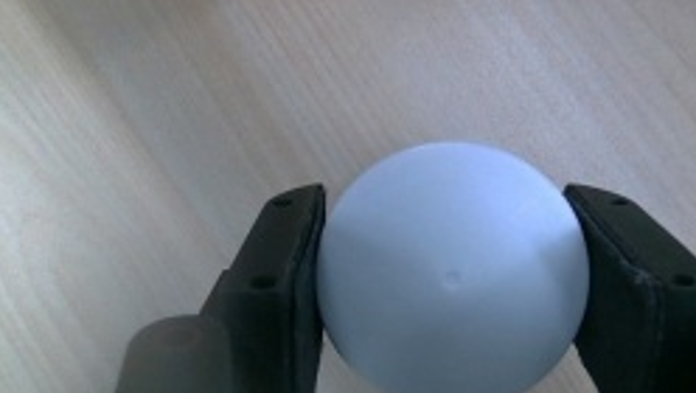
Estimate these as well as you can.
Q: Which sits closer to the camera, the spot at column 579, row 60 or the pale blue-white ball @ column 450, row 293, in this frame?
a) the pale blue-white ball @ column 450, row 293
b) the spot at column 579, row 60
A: a
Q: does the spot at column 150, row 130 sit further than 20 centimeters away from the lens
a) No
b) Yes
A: a
